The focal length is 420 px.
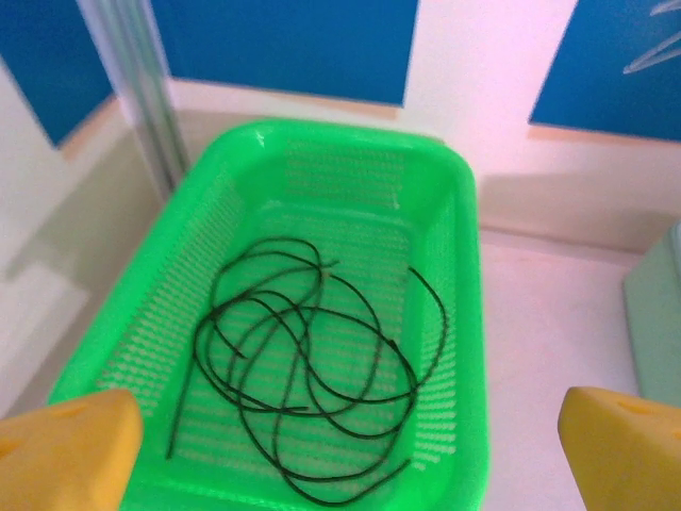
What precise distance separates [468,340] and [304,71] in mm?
297

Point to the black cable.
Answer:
[310, 363]

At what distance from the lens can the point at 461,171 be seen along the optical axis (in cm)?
40.7

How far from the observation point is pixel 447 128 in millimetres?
429

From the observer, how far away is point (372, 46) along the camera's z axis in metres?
0.382

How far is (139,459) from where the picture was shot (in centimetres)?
31.1

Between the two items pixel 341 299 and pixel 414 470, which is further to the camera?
pixel 341 299

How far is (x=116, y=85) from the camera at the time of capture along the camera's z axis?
0.416 m

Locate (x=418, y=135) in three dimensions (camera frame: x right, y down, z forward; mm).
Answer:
(81, -125, 437)

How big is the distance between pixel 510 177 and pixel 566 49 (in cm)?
13.8

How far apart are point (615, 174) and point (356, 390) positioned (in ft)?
1.130

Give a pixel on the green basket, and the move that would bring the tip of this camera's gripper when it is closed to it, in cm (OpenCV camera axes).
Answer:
(463, 213), offset (10.7, -7.2, 27.7)

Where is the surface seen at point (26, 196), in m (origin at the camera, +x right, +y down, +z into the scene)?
(-0.255, -0.047, 0.334)

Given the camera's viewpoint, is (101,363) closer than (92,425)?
No

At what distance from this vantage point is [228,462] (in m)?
0.316

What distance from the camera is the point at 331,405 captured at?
0.345 metres

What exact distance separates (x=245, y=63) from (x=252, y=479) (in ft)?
1.235

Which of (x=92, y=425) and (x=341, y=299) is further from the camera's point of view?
(x=341, y=299)

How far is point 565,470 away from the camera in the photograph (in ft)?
1.059
